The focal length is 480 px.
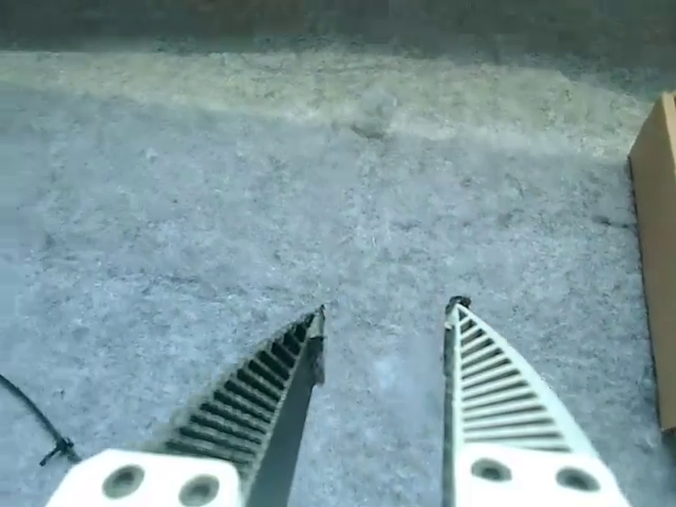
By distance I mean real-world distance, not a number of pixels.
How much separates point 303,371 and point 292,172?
0.582 feet

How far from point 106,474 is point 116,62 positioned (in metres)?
0.333

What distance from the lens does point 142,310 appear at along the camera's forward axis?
0.239 metres

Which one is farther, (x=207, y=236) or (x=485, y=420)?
(x=207, y=236)

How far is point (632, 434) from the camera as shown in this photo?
195mm

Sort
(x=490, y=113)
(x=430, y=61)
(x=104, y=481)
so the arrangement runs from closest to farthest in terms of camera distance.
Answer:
(x=104, y=481), (x=490, y=113), (x=430, y=61)

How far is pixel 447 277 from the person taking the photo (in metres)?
0.236

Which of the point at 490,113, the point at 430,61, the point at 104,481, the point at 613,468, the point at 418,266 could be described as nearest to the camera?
the point at 104,481

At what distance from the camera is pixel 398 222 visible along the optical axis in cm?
25.4

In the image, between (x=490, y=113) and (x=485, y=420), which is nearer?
(x=485, y=420)

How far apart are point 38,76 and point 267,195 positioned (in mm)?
205

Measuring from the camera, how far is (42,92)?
1.074 ft

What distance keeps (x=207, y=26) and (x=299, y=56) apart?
0.079 m

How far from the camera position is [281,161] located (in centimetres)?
28.1

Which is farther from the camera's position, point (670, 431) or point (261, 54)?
point (261, 54)

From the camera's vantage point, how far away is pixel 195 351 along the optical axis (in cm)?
22.6

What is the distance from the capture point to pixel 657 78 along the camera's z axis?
29.2 cm

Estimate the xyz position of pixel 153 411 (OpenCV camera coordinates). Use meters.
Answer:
(-0.082, 0.071, 0.214)

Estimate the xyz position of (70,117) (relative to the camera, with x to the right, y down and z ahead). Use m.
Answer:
(-0.174, -0.087, 0.312)

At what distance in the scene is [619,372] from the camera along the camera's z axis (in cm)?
20.8

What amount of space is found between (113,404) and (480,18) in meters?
0.325

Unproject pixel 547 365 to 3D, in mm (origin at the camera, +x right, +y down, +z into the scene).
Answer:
(93, 50, 211)

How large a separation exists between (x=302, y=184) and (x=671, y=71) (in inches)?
9.42
